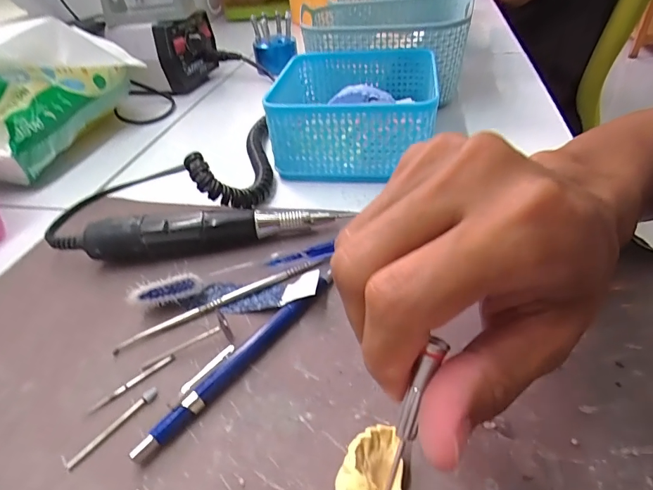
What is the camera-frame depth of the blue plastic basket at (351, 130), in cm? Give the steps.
Edges: (262, 103), (439, 103)
Real span parallel to the image plane ≈ 15.3 cm
Span in the image = 439 - 262 = 177 px
Focal length ≈ 400 px
Distance from the camera = focal length · real span / span in the image = 400 · 15.3 / 177 = 34.6 cm
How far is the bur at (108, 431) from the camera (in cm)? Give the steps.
Edges: (67, 469), (157, 389)
Real span parallel to the image plane ≈ 5.3 cm
Span in the image = √((157 - 67)² + (469 - 389)²) = 120 px
Distance from the camera = focal length · real span / span in the image = 400 · 5.3 / 120 = 17.7 cm
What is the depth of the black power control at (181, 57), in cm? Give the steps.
Edges: (166, 21), (187, 93)
Real span parallel to the image plane ≈ 9.6 cm
Span in the image = √((187 - 166)² + (93 - 21)²) = 75 px
Distance from the camera = focal length · real span / span in the image = 400 · 9.6 / 75 = 51.2 cm
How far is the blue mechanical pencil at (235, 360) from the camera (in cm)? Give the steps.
Edges: (134, 461), (330, 273)
Real span parallel to the image plane ≈ 13.3 cm
Span in the image = √((330 - 134)² + (461 - 273)²) = 272 px
Distance from the camera = focal length · real span / span in the image = 400 · 13.3 / 272 = 19.6 cm
